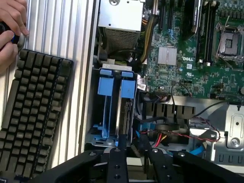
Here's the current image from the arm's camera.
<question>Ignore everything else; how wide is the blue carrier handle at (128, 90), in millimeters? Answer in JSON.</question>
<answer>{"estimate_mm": 21}</answer>
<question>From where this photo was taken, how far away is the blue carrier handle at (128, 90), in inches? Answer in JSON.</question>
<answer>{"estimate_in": 9.0}</answer>
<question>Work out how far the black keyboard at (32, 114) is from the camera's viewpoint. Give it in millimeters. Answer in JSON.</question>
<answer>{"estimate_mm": 349}</answer>
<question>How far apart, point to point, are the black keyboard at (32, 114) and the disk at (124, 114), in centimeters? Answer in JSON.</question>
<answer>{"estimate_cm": 24.4}</answer>
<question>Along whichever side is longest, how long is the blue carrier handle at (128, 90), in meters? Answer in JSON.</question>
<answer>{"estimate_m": 0.039}</answer>
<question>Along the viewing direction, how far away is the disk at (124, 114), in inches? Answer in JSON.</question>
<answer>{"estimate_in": 9.2}</answer>
